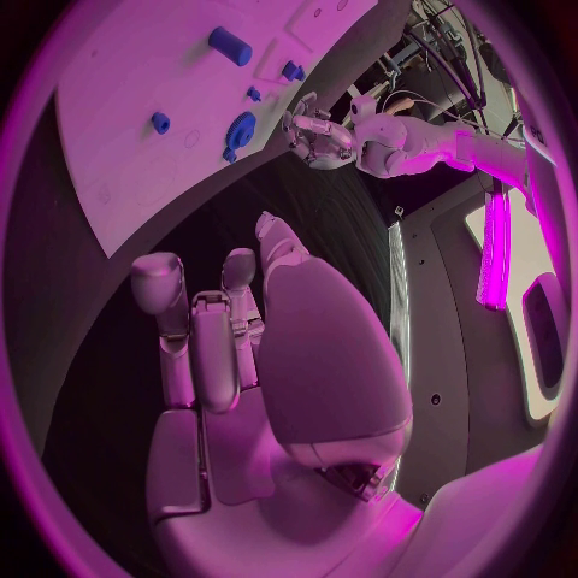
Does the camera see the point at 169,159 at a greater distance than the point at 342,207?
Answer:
No.
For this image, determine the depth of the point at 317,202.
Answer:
I'd estimate 121 centimetres.
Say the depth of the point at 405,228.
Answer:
242 centimetres.
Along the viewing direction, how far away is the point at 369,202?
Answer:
229 centimetres or so.
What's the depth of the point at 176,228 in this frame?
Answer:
It's 29 centimetres away.
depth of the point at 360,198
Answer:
203 centimetres or so.
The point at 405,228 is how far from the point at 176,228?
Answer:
333 centimetres
